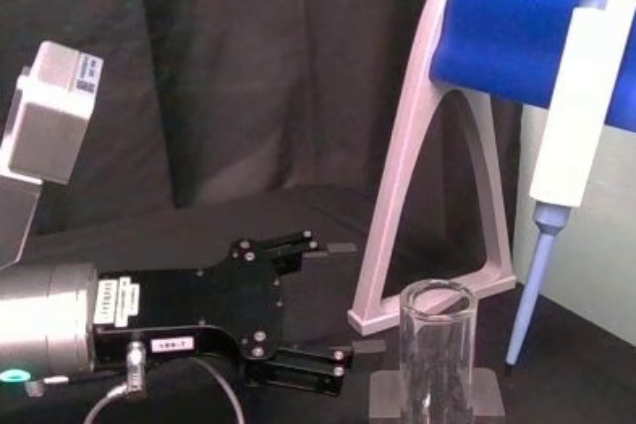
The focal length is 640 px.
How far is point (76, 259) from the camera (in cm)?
63.8
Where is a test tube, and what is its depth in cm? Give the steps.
Position in the image: (437, 308)
Edge pixels: (402, 399), (471, 399)
Size in pixels = 471 - 402 = 69 px
Real size: about 1.5 cm
Distance = focal length * real size / size in pixels = 640 * 1.5 / 69 = 13.9 cm
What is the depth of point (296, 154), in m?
0.821
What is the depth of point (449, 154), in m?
0.968
